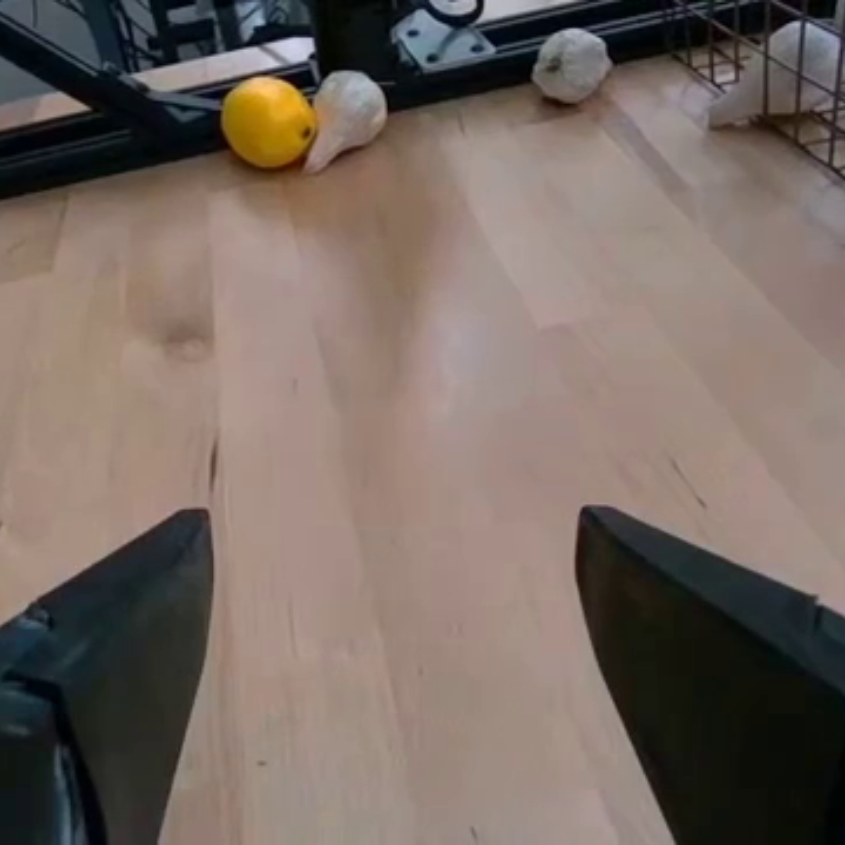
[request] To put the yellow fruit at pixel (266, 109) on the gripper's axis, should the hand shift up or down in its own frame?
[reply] up
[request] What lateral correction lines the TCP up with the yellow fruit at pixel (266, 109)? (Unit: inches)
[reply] left 1.6 in
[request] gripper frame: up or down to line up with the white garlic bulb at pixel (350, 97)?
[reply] up
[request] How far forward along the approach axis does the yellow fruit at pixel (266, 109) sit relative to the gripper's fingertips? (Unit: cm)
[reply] 39.2 cm
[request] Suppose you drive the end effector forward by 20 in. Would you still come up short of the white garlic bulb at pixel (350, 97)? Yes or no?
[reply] no
